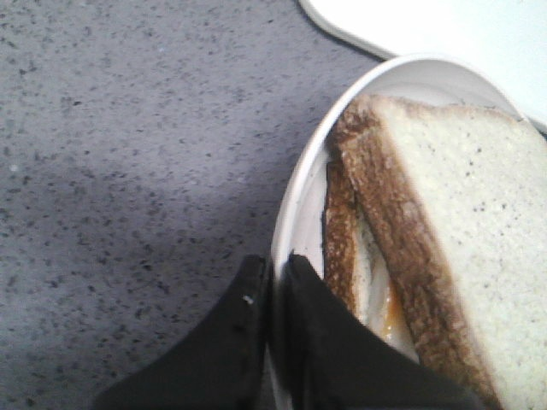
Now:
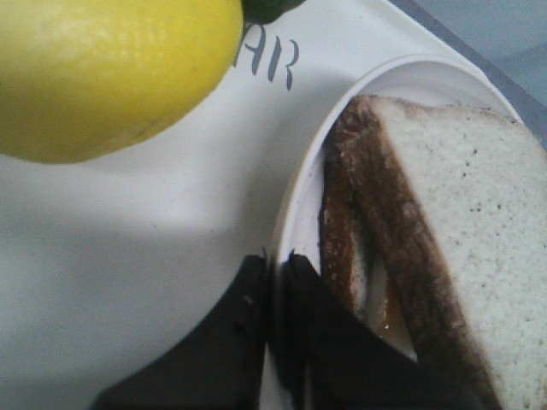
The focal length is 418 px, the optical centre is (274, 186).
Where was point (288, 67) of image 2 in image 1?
out of view
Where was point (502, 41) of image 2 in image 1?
out of view
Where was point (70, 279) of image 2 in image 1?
out of view
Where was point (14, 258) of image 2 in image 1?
out of view
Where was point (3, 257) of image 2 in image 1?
out of view
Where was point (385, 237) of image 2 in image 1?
moved
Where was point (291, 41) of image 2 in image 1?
out of view
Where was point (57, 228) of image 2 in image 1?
out of view
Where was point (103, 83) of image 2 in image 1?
out of view
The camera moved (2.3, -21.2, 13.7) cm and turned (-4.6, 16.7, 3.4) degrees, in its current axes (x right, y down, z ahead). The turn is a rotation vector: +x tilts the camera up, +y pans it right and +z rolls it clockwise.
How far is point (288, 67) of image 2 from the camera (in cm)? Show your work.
Match in image 1: out of view, so can't triangulate
Depth by eye ≈ 21.3 cm
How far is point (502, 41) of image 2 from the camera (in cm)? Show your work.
Match in image 1: out of view, so can't triangulate
Depth by eye ≈ 43.4 cm
